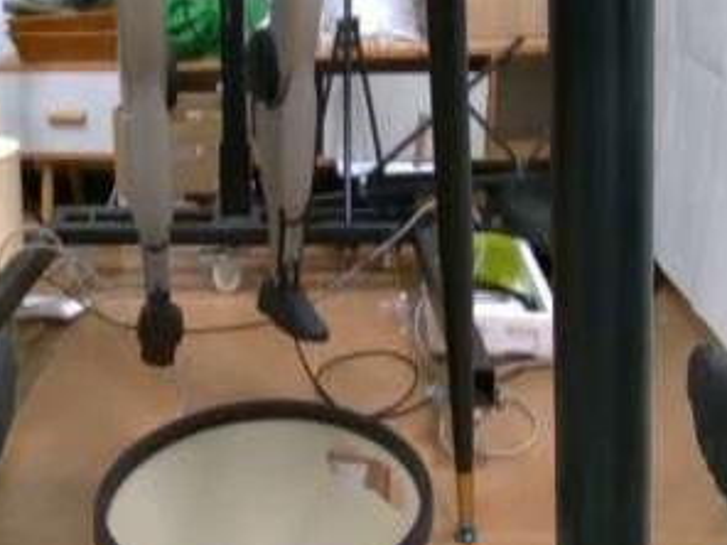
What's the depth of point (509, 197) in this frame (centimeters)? Approx. 229.8 cm
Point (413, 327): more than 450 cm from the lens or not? No
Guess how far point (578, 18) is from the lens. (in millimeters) Approx. 372 mm
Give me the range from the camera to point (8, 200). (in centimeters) Approx. 201.1 cm
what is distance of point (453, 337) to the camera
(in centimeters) Approx. 116.5 cm
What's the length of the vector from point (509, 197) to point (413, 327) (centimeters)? Approx. 55.4 cm
